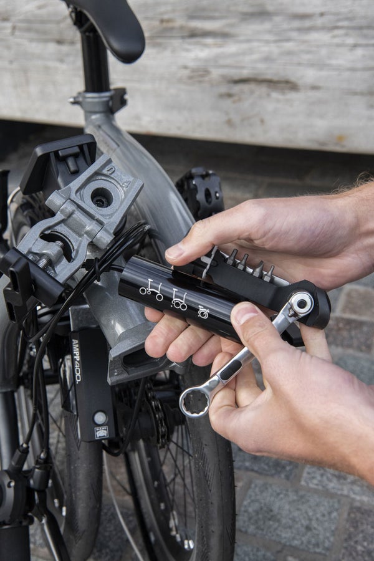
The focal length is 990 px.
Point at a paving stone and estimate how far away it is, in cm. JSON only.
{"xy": [290, 517], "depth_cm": 123.9}
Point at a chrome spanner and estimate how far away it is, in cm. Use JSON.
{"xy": [245, 355], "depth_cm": 79.7}
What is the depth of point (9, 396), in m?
1.04
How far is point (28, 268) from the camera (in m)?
0.73
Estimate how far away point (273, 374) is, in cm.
78.0
